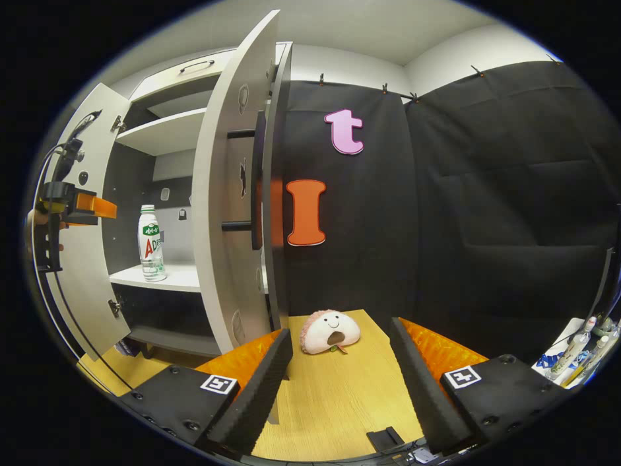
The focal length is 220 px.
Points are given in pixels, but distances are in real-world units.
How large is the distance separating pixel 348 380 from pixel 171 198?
2.993ft

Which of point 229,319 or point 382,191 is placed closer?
point 229,319

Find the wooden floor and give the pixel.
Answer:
[333,404]

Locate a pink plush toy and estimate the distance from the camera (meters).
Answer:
[329,329], 0.618 meters

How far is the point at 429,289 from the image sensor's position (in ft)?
2.980

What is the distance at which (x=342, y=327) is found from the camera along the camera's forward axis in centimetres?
63.5

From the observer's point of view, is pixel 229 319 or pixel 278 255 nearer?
pixel 229 319

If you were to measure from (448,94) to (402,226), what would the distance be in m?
0.900

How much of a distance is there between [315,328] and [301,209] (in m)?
0.560

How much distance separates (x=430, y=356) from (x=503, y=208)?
87.4cm

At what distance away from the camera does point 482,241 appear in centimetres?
66.4

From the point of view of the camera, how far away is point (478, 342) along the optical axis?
59.7 centimetres

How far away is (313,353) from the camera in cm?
61.3

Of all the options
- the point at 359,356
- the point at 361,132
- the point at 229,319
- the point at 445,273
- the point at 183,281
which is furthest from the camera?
the point at 361,132

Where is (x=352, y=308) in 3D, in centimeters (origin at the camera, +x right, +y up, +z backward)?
(20.3, -42.7, -97.1)

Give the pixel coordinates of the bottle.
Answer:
[150, 244]

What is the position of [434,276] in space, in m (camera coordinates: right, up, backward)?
(0.607, -0.242, -0.890)

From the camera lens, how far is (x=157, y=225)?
0.435m

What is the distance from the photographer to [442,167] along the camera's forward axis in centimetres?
83.7

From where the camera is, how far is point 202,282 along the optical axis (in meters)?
0.151
